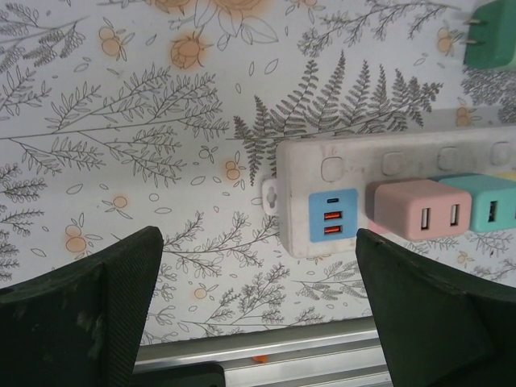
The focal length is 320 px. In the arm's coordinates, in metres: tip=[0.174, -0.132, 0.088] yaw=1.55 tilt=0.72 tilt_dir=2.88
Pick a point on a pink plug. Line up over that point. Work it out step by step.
Pink plug: at (418, 210)
Spot straight below the gripper: (235, 201)
Gap right in the image ≈ 0.088 m
Gap up in the image ≈ 0.007 m (measured in the arm's xy plane; from this camera angle, the point appears below the landing spot)
Image right, in the arm's axes = (cos(yaw), sin(yaw)) = (cos(1.55), sin(1.55)) = (0.021, 1.000)
Image up, in the arm's axes = (-sin(yaw), cos(yaw)) = (-1.000, 0.021)
Move = gap right * image right + gap up * image up = 0.088 * (0.021, 1.000) + 0.007 * (-1.000, 0.021) = (-0.005, 0.088) m
New position = tip + move = (0.174, -0.132) + (-0.005, 0.088) = (0.169, -0.044) m
Distance to move = sqrt((-0.005)^2 + 0.088^2) = 0.088 m
Lined up before the move (within 0.02 m)? 0.088 >= 0.02, so no
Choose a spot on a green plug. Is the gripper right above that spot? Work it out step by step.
Green plug: at (492, 36)
Spot straight below the gripper: (235, 201)
Gap right in the image ≈ 0.173 m
Gap up in the image ≈ 0.112 m
Image right, in the arm's axes = (cos(yaw), sin(yaw)) = (cos(1.55), sin(1.55)) = (0.021, 1.000)
Image up, in the arm's axes = (-sin(yaw), cos(yaw)) = (-1.000, 0.021)
Move = gap right * image right + gap up * image up = 0.173 * (0.021, 1.000) + 0.112 * (-1.000, 0.021) = (-0.108, 0.175) m
New position = tip + move = (0.174, -0.132) + (-0.108, 0.175) = (0.066, 0.043) m
Distance to move = sqrt((-0.108)^2 + 0.175^2) = 0.206 m
Lined up (within 0.02 m)? 0.206 >= 0.02, so no
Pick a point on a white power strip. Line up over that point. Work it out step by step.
White power strip: at (348, 163)
Spot straight below the gripper: (235, 201)
Gap right in the image ≈ 0.069 m
Gap up in the image ≈ 0.028 m
Image right, in the arm's axes = (cos(yaw), sin(yaw)) = (cos(1.55), sin(1.55)) = (0.021, 1.000)
Image up, in the arm's axes = (-sin(yaw), cos(yaw)) = (-1.000, 0.021)
Move = gap right * image right + gap up * image up = 0.069 * (0.021, 1.000) + 0.028 * (-1.000, 0.021) = (-0.027, 0.070) m
New position = tip + move = (0.174, -0.132) + (-0.027, 0.070) = (0.147, -0.062) m
Distance to move = sqrt((-0.027)^2 + 0.070^2) = 0.075 m
Lined up before the move (within 0.02 m)? 0.075 >= 0.02, so no
